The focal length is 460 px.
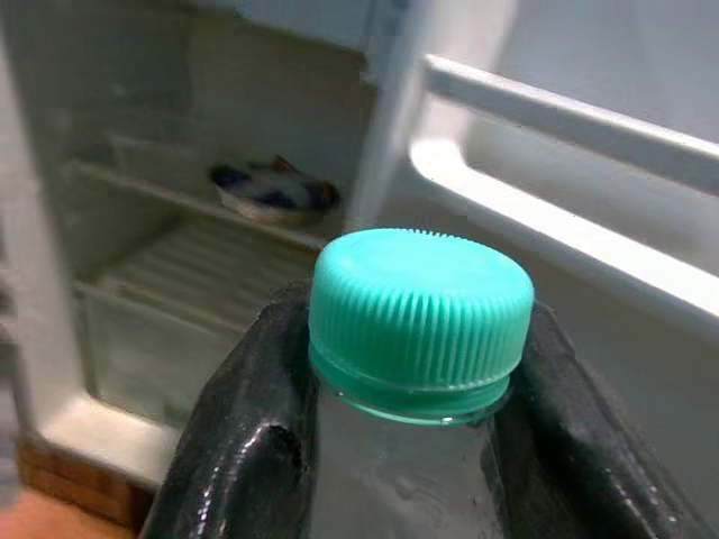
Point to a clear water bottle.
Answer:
(393, 482)

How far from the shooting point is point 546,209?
0.625ft

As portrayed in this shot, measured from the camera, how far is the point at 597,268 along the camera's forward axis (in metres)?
0.168

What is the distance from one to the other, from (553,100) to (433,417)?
0.159m

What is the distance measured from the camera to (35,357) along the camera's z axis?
24.39 inches

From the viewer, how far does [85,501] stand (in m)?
0.765

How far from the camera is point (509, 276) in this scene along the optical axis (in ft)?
0.220

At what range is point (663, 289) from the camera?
0.154 meters

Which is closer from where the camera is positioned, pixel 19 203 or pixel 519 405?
pixel 519 405

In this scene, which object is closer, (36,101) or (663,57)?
(663,57)

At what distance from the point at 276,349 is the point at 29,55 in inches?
22.67

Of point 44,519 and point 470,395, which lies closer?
point 470,395

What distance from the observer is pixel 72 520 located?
762 millimetres

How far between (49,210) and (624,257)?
0.628 meters

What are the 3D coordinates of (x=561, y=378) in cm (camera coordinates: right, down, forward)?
(2.8, 1.6, 6.2)

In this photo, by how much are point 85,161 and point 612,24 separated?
588mm

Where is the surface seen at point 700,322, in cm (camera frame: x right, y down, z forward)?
(11.7, 1.9, 15.1)

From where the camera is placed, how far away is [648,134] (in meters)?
0.156
